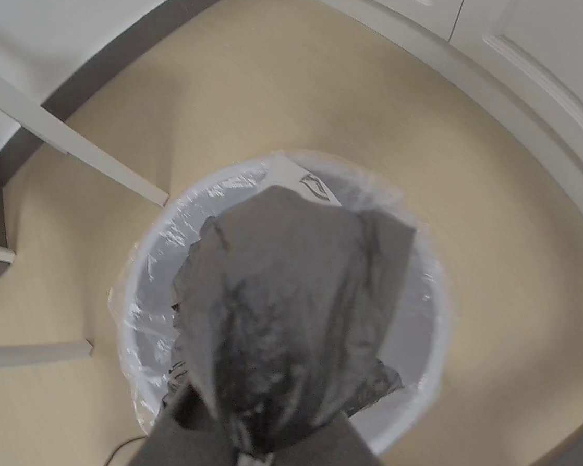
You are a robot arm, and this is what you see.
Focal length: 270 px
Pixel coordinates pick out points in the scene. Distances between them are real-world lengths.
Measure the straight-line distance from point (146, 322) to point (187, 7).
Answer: My estimate is 781 millimetres.
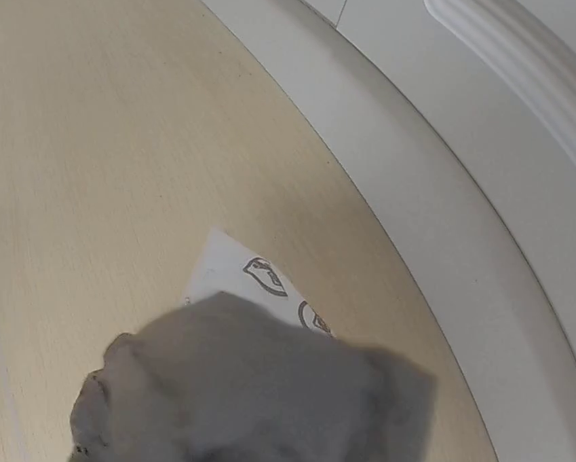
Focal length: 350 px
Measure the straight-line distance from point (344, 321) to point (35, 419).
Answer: My estimate is 186 millimetres.
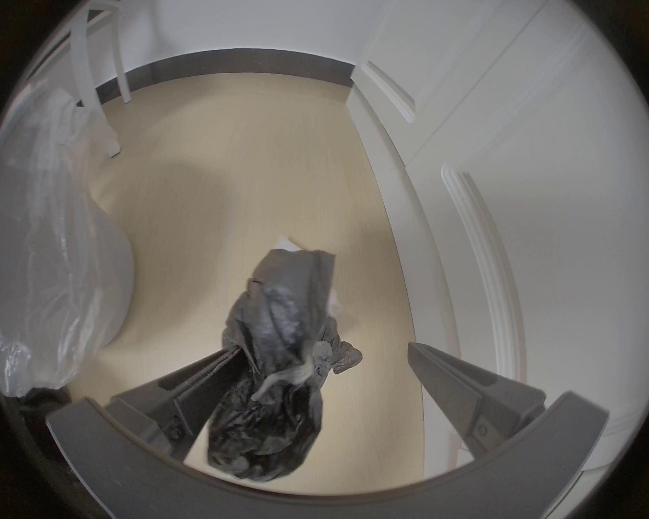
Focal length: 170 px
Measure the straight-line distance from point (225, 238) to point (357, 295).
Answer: My estimate is 198 millimetres.
